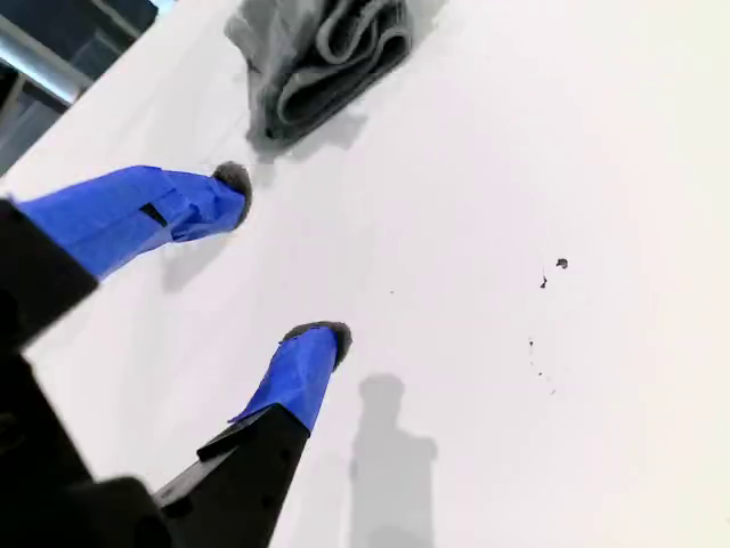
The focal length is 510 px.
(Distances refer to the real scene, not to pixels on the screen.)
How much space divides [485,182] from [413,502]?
0.109m

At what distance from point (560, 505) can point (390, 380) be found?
0.208 feet

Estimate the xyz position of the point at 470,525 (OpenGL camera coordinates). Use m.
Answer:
(0.029, -0.071, -0.146)

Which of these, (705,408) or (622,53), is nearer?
(705,408)

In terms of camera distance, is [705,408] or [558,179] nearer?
[705,408]

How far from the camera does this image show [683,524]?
0.396 feet

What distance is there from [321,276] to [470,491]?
0.327 feet

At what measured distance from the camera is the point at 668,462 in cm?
12.7

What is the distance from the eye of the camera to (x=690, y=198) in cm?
14.6

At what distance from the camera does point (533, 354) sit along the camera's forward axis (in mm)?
153

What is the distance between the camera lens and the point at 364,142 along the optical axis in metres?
0.226

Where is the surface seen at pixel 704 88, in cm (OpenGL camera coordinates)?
(10.0, 5.5, -15.5)

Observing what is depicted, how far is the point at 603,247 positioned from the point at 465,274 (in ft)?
0.142

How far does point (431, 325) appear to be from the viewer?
0.573ft

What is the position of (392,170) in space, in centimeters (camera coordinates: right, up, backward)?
(1.0, 4.2, -21.1)

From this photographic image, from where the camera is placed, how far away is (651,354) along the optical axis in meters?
0.137

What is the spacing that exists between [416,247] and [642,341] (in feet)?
0.264

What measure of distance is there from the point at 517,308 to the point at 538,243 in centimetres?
2.2

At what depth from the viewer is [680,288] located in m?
0.139

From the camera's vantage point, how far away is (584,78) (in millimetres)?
178

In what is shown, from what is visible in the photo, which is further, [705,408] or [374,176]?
[374,176]
